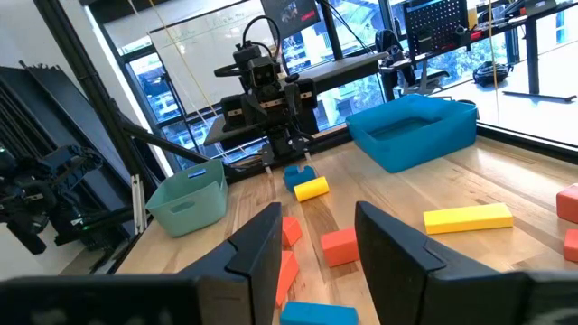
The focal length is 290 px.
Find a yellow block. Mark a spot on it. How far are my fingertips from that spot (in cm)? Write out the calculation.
Where the fingertips would meet: at (322, 212), depth ≈ 10.9 cm
Yellow block: at (490, 216), depth ≈ 33.1 cm
Forward = object depth - fingertip depth = 33.1 - 10.9 = 22.2 cm
Right of the fingertips ≈ 21.4 cm
Down from the fingertips ≈ 4.2 cm
Straight-line distance = √(forward² + right² + down²) = √(22.2² + 21.4² + 4.2²) = 31.1 cm
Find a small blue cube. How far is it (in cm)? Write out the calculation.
Position in the image: (302, 312)
Edge pixels: (282, 313), (356, 313)
Size in the image = 356 - 282 = 74 px
Physical size ≈ 7.6 cm
Depth = focal length · physical size / size in the image = 290 · 7.6 / 74 = 29.8 cm
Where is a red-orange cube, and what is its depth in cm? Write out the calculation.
Position in the image: (338, 240)
Edge pixels: (336, 231), (344, 262)
Size in the image = √((344 - 336)² + (262 - 231)²) = 32 px
Physical size ≈ 3.9 cm
Depth = focal length · physical size / size in the image = 290 · 3.9 / 32 = 35.3 cm
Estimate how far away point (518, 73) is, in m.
3.478
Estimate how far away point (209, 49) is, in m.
3.051
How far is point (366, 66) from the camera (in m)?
1.165
